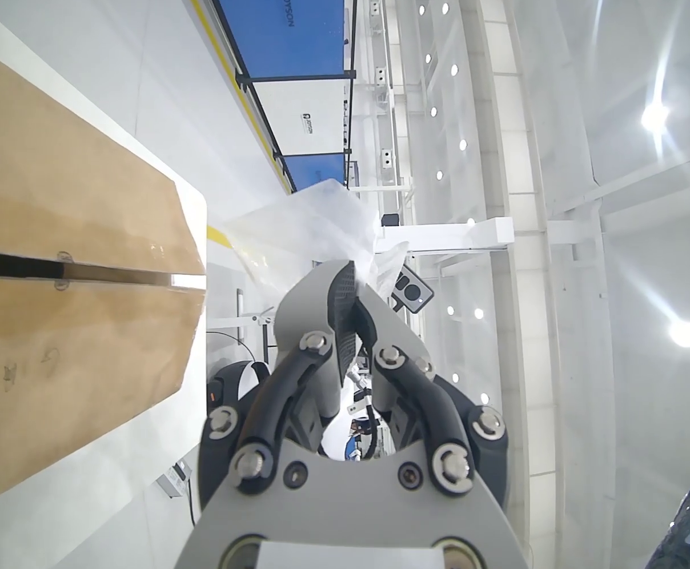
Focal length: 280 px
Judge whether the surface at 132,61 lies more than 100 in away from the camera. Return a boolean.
False
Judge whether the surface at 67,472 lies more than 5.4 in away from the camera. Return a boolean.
True
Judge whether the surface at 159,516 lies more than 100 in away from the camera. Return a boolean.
False
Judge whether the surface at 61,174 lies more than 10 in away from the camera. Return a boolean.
False
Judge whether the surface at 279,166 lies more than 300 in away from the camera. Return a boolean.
False
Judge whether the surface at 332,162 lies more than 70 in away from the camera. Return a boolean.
True
